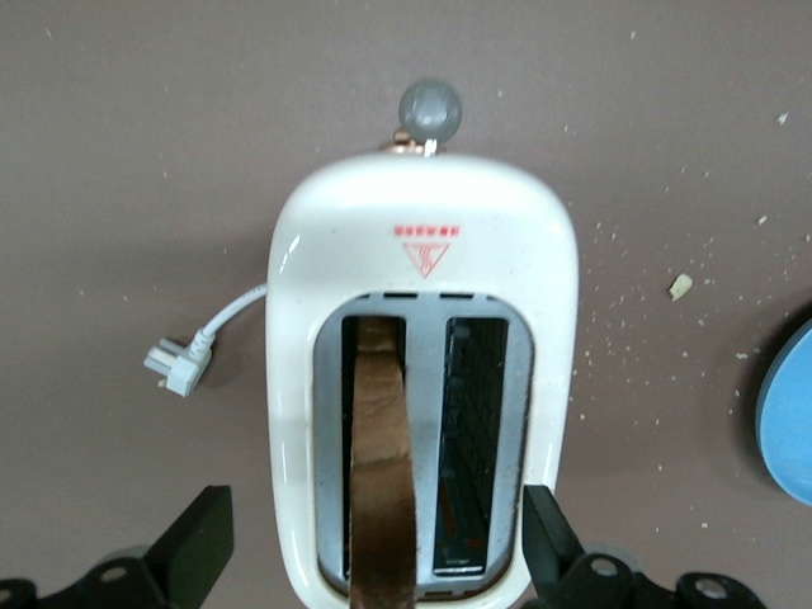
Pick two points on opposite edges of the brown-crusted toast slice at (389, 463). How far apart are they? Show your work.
Real size ~ 1.9 cm
Edge pixels: (350, 463), (411, 463)
Size in the image = 411 - 350 = 61 px
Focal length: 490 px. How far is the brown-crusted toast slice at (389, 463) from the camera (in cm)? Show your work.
Distance from the camera = focal length * real size / size in the image = 490 * 1.9 / 61 = 15.3 cm
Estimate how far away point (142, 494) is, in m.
0.383
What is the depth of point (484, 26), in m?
0.310
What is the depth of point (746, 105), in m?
0.336
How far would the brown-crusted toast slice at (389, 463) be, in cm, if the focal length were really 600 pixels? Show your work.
Distance from the camera = focal length * real size / size in the image = 600 * 1.9 / 61 = 18.7 cm
